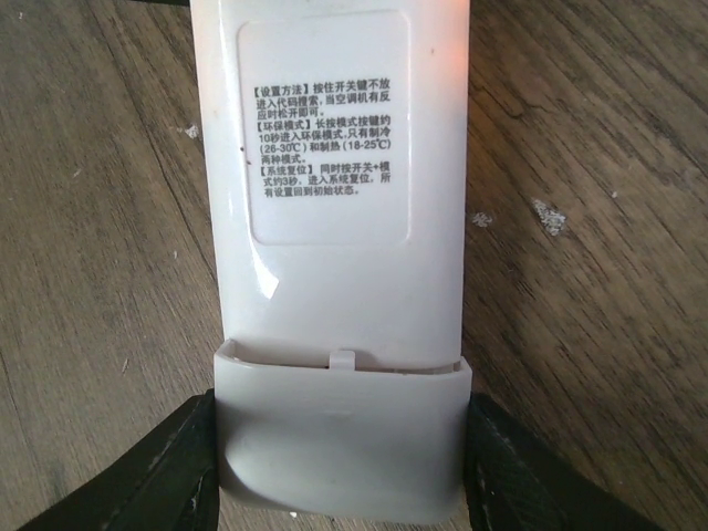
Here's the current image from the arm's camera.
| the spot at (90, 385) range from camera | 150 mm |
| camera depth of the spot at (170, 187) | 148 mm |
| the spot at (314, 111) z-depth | 81 mm |
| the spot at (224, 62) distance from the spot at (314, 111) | 20 mm |
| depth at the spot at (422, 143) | 81 mm |
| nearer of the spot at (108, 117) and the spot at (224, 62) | The spot at (224, 62) |
